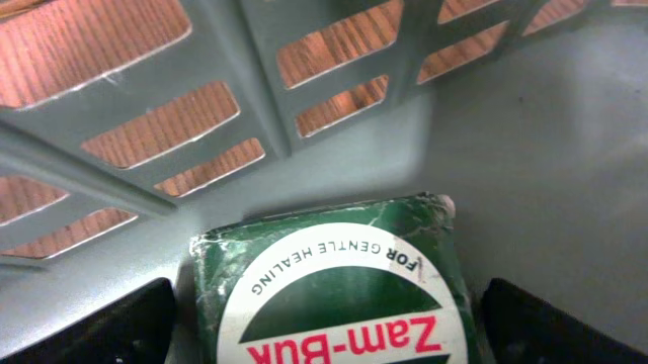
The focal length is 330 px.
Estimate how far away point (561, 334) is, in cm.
6.4
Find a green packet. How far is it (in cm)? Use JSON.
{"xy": [329, 283], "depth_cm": 7.6}
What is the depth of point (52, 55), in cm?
14.5
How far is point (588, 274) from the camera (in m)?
0.100
